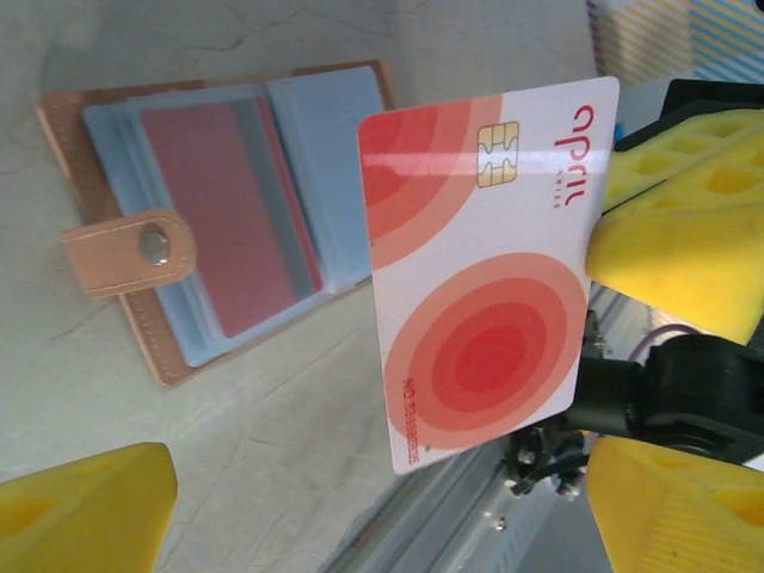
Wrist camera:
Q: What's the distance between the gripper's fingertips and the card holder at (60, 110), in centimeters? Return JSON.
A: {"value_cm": 14.8}
